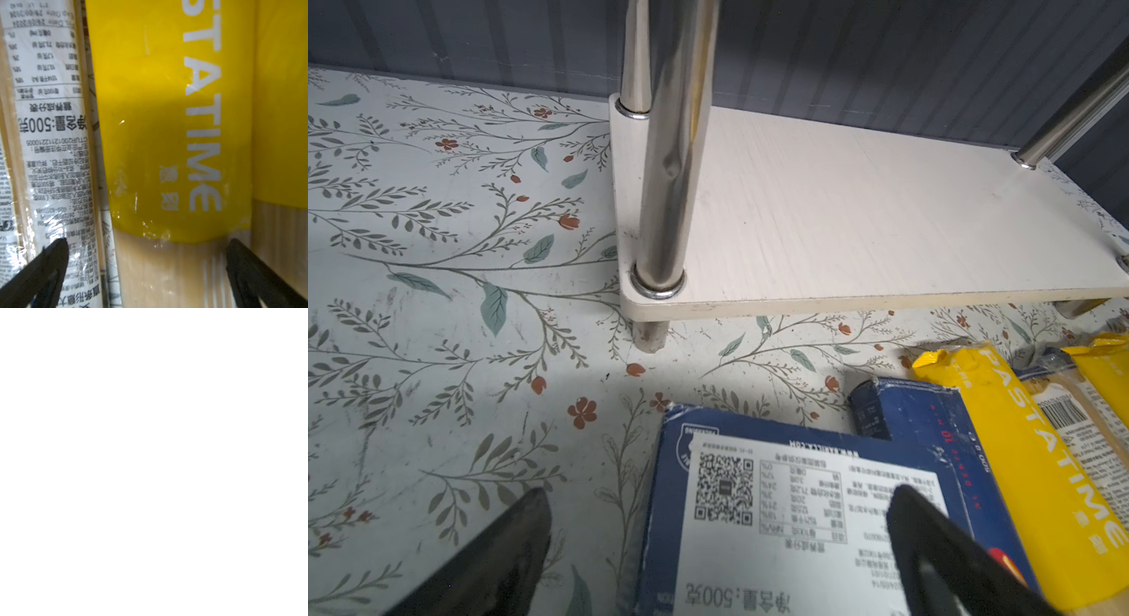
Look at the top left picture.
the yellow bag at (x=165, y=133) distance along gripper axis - 0.7 inches
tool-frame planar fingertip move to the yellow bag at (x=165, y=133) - right: 0.4 inches, then up: 2.2 inches
